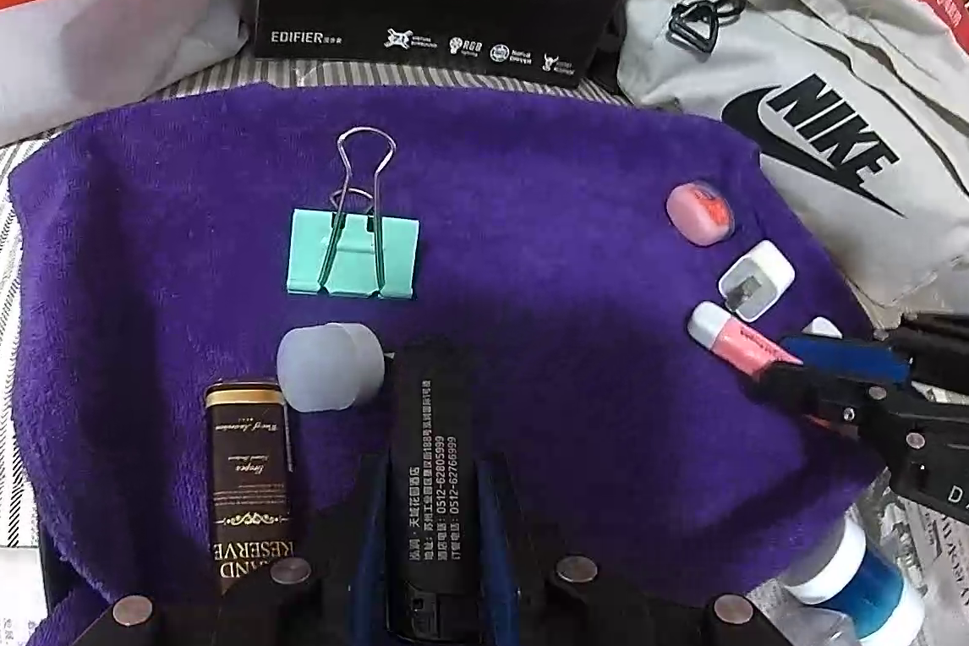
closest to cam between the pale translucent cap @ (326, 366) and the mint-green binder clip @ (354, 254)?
pale translucent cap
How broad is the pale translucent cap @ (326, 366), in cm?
2.9
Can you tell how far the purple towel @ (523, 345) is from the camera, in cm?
17.3
